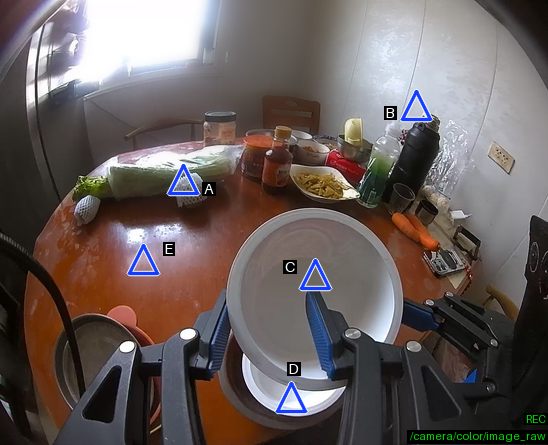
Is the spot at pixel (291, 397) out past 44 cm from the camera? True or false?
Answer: False.
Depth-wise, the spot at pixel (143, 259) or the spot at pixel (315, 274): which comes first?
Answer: The spot at pixel (315, 274).
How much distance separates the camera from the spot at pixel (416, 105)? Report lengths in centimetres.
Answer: Approximately 63.8 cm.
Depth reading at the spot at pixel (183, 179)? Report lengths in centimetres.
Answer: Approximately 35.7 cm.
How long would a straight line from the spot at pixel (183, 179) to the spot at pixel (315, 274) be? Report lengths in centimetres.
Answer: Approximately 31.5 cm.
